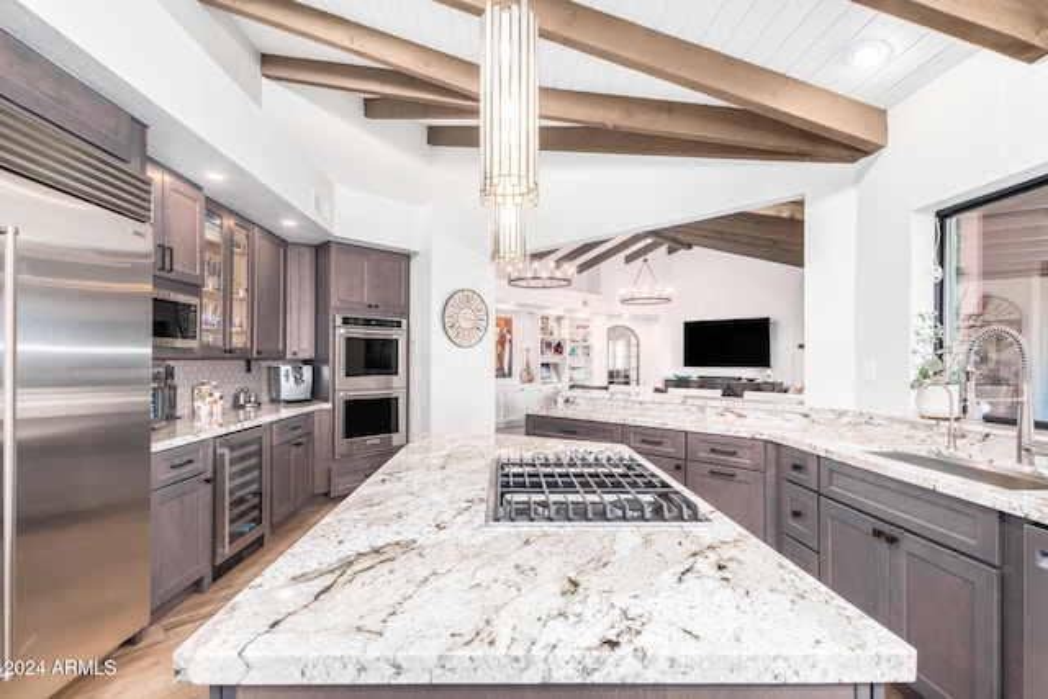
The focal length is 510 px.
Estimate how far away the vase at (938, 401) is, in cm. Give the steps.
Endpoints: (915, 401), (960, 401)
Real span: about 20.3 cm
Span in the image = 960 - 915 = 45 px
Depth = focal length * real span / span in the image = 510 * 20.3 / 45 = 230.1 cm
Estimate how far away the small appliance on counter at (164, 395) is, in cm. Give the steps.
Endpoints: (164, 363), (164, 422)
Real span: about 33.8 cm
Span in the image = 422 - 363 = 59 px
Depth = focal length * real span / span in the image = 510 * 33.8 / 59 = 292.2 cm
